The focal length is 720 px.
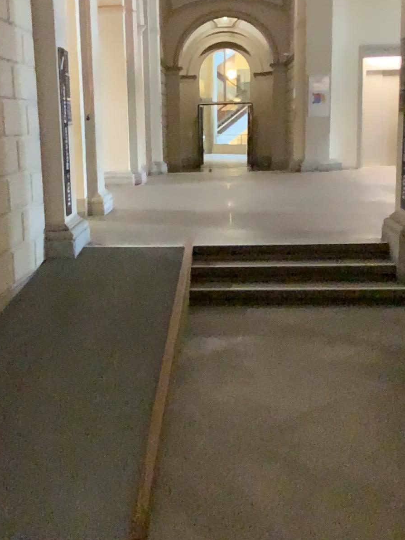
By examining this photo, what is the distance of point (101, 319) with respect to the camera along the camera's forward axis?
4.91 meters

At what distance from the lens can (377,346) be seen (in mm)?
4972

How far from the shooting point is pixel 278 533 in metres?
2.81

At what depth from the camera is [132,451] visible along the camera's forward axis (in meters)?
3.31

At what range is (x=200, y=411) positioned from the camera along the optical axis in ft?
12.9

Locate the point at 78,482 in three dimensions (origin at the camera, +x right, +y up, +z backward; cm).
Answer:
(-53, -90, -307)

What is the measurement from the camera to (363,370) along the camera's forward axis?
4.53m

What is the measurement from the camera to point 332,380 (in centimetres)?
437

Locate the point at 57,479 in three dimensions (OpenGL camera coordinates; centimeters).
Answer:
(-62, -89, -310)

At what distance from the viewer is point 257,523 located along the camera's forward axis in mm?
2874

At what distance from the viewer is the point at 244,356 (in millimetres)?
4794
